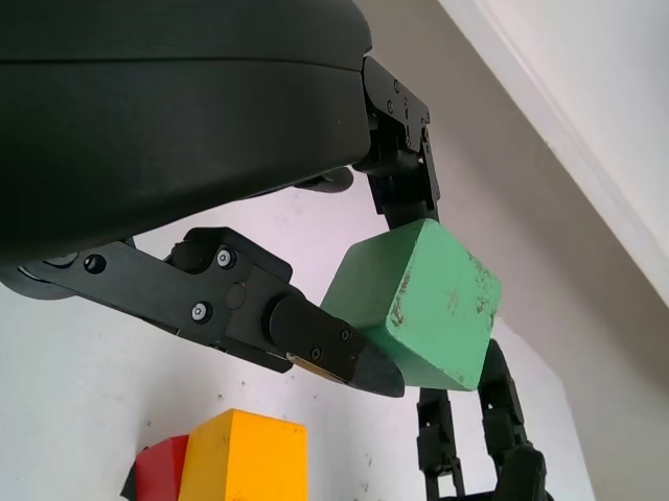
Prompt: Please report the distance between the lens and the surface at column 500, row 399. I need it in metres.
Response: Roughly 0.259 metres from the viewpoint.

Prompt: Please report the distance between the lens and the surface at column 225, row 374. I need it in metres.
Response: Roughly 0.304 metres from the viewpoint.

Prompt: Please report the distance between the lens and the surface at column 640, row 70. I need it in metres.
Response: Roughly 0.467 metres from the viewpoint.

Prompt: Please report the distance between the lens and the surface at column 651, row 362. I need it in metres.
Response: Roughly 0.734 metres from the viewpoint.

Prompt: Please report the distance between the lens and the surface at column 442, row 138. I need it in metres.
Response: Roughly 0.576 metres from the viewpoint.

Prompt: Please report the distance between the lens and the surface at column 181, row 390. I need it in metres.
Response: Roughly 0.275 metres from the viewpoint.

